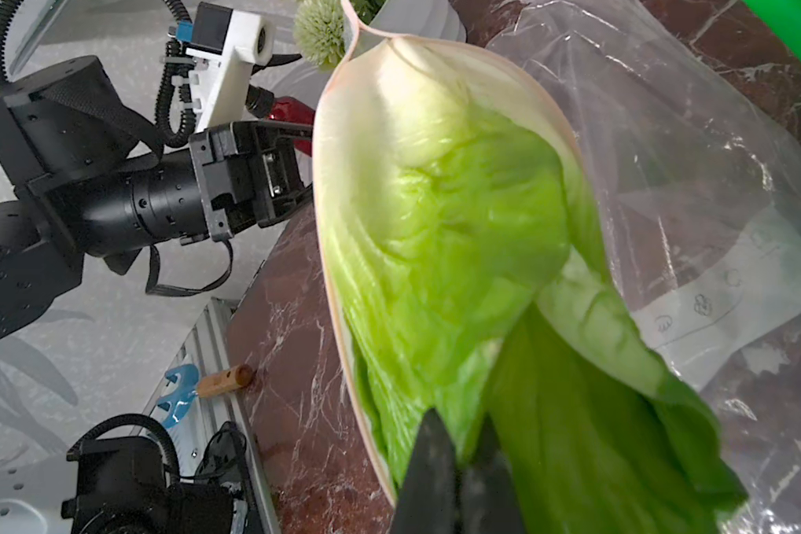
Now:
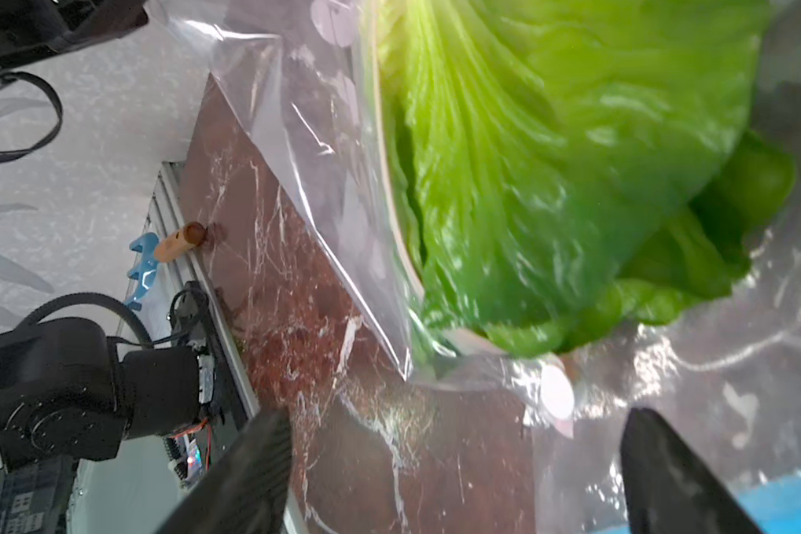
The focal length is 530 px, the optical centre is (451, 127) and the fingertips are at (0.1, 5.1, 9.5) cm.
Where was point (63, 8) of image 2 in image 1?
[275, 201]
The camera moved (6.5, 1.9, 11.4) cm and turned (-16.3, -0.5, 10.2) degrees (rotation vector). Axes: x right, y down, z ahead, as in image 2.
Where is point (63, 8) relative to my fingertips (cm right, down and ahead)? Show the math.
In image 1: (275, 201)
Lens distortion: small
Without the rotation = (275, 201) rotated by (16.3, 0.5, -10.2) degrees = (284, 80)
Shift in x = 284 - 63 = 221 px
Pixels from centre = 284 - 451 = -167 px
Depth = (focal length * move right - pixels from centre * move ahead) / shift = (530 * 6.5 - (-167) * 11.4) / 221 = (3445 - (-1903.8)) / 221 = 5348.8 / 221 = 24.2 cm
Right of the camera: about -17.8 cm
Down from the camera: about -5.1 cm
From the fingertips = (right, down, depth) - fingertips = (-17.8, -5.1, 24.2) - (0.1, 5.1, 9.5) = (-17.9, -10.2, 14.7) cm
Would the fingertips close on that exact spot? no
